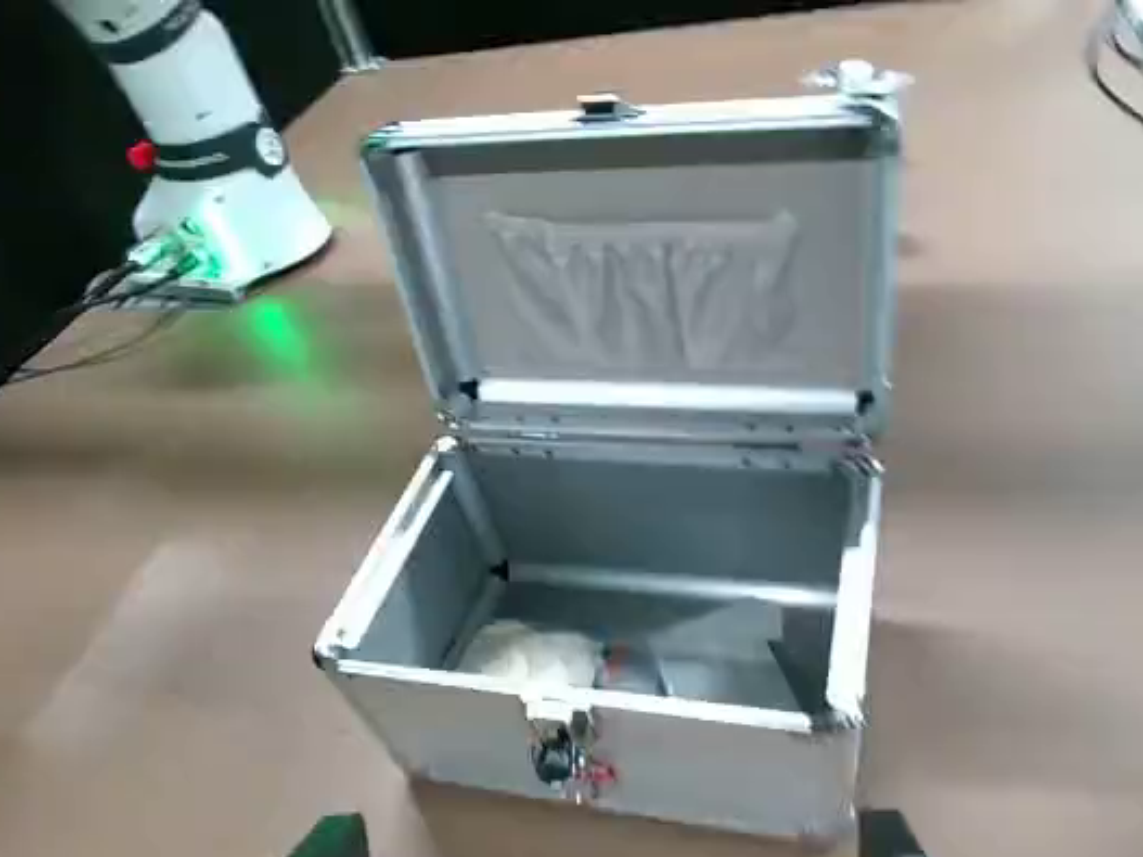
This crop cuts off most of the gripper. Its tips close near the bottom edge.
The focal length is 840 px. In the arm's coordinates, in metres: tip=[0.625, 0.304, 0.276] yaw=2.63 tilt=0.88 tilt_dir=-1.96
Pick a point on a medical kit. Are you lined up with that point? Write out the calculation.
Medical kit: pixel (619, 654)
Going straight down, the gripper lands: below the picture
Error right in the picture ≈ -0.059 m
Error up in the picture ≈ 0.219 m
Picture right, in the arm's axes = (cos(yaw), sin(yaw)) = (cos(2.63), sin(2.63)) = (-0.872, 0.490)
Picture up, in the arm's axes = (-sin(yaw), cos(yaw)) = (-0.490, -0.872)
Move = error right × picture right + error up × picture up = -0.059 × (-0.872, 0.490) + 0.219 × (-0.490, -0.872) = (-0.056, -0.220) m
Goal = tip + move = (0.625, 0.304) + (-0.056, -0.220) = (0.569, 0.084) m
Length of the move = √((-0.056)² + (-0.220)²) = 0.227 m
Lined up (within 0.02 m)? 0.227 ≥ 0.02, so no
